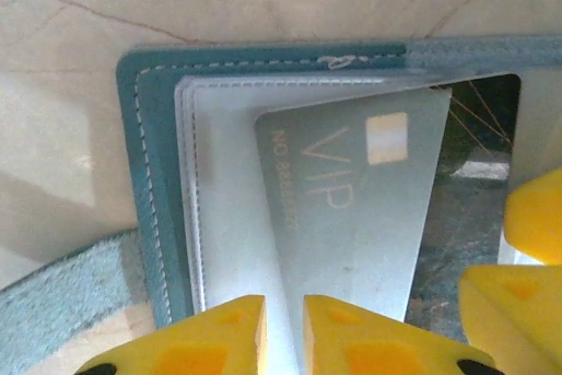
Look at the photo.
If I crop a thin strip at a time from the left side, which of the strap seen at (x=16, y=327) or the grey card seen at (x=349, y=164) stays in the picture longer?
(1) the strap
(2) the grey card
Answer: (2)
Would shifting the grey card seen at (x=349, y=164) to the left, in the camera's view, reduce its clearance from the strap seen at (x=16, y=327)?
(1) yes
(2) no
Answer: (1)
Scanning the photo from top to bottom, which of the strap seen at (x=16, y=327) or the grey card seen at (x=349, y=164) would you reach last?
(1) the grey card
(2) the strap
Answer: (2)
